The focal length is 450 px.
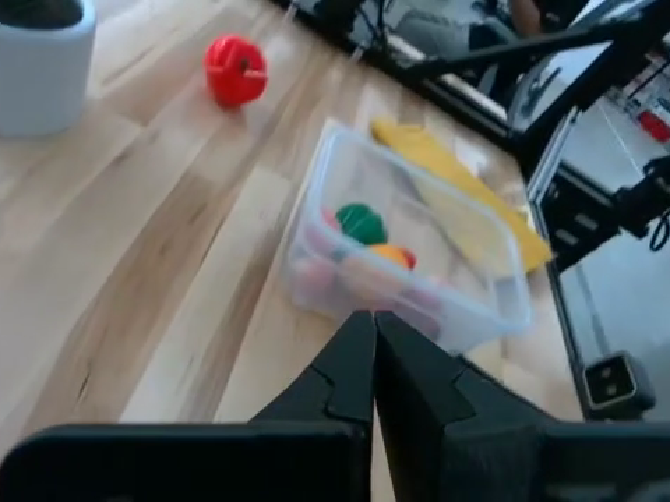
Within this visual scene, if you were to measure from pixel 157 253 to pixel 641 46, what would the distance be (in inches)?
25.74

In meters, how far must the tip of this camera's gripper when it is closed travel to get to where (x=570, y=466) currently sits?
0.075

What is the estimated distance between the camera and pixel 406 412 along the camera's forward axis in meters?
0.075

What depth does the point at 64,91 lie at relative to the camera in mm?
289

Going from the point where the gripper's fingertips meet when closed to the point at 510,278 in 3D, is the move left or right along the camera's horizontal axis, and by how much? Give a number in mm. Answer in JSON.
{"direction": "right", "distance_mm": 119}

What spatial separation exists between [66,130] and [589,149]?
14.361 feet

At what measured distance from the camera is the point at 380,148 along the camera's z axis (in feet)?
1.125

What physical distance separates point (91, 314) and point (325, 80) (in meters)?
0.418

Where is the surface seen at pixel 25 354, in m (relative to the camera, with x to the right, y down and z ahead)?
(-0.151, 0.051, 0.219)

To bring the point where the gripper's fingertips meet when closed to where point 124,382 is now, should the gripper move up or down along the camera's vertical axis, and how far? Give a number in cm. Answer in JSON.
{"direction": "down", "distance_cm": 4.8}

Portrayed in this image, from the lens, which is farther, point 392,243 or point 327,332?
point 392,243

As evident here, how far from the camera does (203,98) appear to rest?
1.359 feet

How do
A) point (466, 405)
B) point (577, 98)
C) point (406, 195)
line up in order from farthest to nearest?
point (577, 98) → point (406, 195) → point (466, 405)

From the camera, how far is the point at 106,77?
1.204ft

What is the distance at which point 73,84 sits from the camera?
0.958 feet

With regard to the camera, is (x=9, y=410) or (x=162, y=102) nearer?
(x=9, y=410)

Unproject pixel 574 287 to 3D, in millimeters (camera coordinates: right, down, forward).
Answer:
(1355, 210, 2533)

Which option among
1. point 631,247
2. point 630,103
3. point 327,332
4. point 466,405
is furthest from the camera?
point 630,103

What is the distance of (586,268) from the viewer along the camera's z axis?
2760 mm

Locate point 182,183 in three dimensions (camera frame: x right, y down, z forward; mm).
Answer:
(-114, -50, 338)

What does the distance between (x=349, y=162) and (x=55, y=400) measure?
9.63 inches

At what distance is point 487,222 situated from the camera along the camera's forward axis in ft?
1.210

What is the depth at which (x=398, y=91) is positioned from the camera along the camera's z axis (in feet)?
2.157

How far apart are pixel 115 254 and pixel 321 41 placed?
0.476 meters

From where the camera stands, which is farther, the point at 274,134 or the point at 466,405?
the point at 274,134

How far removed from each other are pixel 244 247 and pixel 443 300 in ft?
0.481

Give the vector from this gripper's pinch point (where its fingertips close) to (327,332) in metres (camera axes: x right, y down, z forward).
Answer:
(-0.017, 0.038, 0.211)
